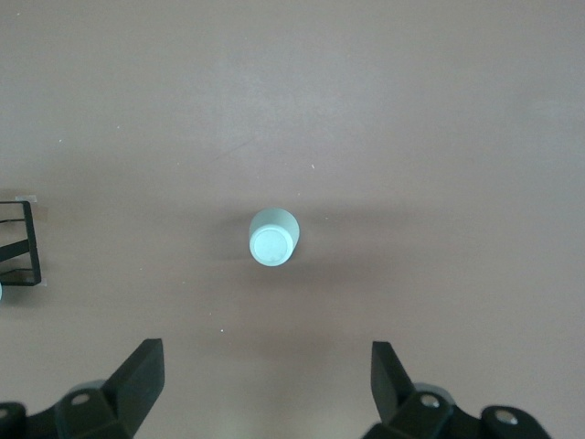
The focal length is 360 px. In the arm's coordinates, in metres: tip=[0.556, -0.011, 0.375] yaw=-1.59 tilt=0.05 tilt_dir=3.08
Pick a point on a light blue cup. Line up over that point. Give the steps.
Light blue cup: pixel (275, 230)
Going straight down, the gripper lands at: (284, 230)
Gap right in the image ≈ -0.011 m
Gap up in the image ≈ 0.001 m
Image right, in the arm's axes = (cos(yaw), sin(yaw)) = (cos(-1.59), sin(-1.59)) = (-0.019, -1.000)
Image up, in the arm's axes = (-sin(yaw), cos(yaw)) = (1.000, -0.019)
Move = gap right × image right + gap up × image up = -0.011 × (-0.019, -1.000) + 0.001 × (1.000, -0.019) = (0.001, 0.011) m
Goal = tip + move = (0.556, -0.011) + (0.001, 0.011) = (0.557, 0.000) m
Length of the move = √(0.001² + 0.011²) = 0.011 m
Lined up to begin with (within 0.02 m)? 0.011 < 0.02, so yes
